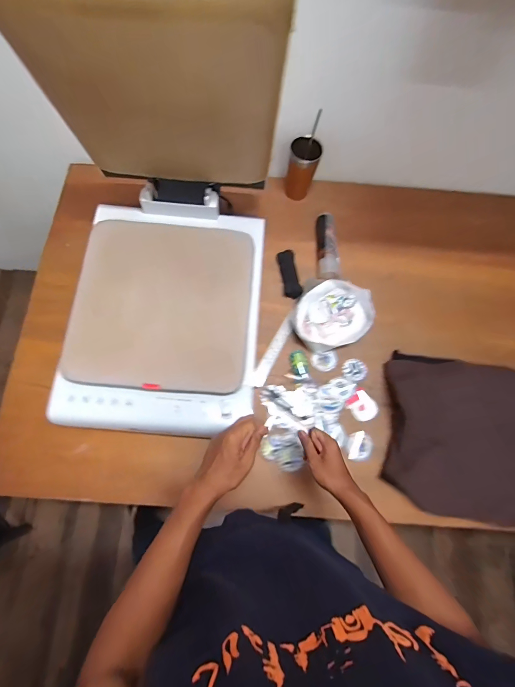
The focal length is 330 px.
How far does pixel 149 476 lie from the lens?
716 millimetres

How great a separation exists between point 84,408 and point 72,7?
63.5cm

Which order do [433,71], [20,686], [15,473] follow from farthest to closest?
[20,686] > [433,71] > [15,473]

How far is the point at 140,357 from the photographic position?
2.287 feet

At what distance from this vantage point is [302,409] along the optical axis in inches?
31.43

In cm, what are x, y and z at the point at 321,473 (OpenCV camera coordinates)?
(11.3, 23.5, 60.6)

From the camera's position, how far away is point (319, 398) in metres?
0.805

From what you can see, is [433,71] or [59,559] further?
[59,559]

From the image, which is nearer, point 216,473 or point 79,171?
point 216,473

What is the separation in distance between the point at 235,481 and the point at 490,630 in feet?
5.551

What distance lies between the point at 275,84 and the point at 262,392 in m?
0.591

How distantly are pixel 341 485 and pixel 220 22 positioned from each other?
2.346 ft

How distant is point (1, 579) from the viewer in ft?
4.278

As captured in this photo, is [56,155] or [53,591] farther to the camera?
[56,155]

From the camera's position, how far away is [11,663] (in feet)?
4.006

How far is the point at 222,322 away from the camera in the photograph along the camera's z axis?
0.750 m

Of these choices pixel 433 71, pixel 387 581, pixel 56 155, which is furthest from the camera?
pixel 56 155

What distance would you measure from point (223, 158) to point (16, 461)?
2.604 ft

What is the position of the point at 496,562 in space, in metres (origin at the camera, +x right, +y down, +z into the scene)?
(1.015, 0.938, 1.475)

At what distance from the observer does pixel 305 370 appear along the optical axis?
82.0 cm

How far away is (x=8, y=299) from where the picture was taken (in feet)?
5.430

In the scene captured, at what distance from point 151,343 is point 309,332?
1.264 ft

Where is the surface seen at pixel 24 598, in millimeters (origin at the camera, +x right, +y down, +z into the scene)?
(-953, 1043, 1297)
